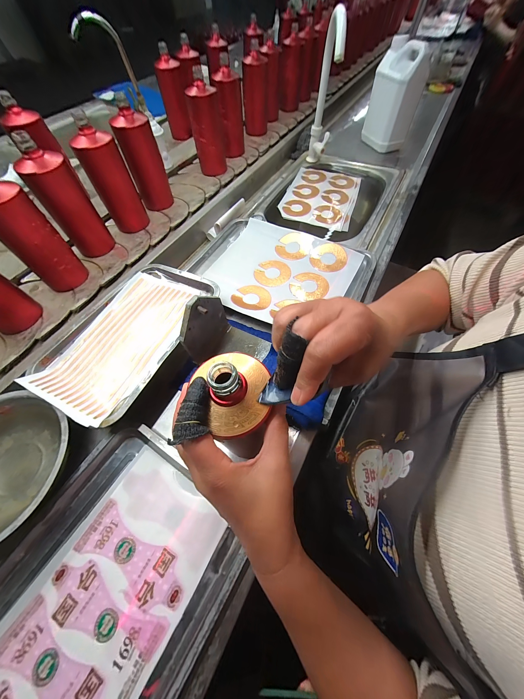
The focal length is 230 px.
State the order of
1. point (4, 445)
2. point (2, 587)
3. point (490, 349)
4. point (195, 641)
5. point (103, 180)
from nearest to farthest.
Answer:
point (490, 349)
point (195, 641)
point (2, 587)
point (4, 445)
point (103, 180)

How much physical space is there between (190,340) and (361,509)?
326 mm

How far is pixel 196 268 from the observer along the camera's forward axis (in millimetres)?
548

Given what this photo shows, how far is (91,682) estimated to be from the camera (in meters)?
0.241

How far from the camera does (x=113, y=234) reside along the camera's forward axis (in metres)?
0.604

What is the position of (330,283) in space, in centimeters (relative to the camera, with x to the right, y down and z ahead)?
(15.4, -14.8, 52.1)

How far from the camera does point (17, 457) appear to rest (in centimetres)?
35.1

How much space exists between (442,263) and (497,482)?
28.0cm

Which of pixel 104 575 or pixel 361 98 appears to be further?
pixel 361 98

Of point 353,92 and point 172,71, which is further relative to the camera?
point 353,92

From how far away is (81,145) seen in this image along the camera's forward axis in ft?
1.491

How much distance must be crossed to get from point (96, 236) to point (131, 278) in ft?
0.599

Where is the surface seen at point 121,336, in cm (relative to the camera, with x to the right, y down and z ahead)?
(-24.7, -2.3, 40.4)

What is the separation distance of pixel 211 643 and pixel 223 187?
0.924 meters

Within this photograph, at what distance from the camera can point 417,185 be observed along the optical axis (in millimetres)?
691

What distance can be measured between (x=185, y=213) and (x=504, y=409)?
729mm

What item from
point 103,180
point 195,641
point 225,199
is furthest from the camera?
point 225,199

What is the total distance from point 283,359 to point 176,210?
2.138 feet

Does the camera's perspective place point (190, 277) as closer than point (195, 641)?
No

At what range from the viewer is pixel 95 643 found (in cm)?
25.4

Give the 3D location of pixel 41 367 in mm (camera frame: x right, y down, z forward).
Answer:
(-357, 28, 373)

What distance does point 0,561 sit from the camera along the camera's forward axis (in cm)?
28.1

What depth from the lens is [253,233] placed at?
24.13 inches
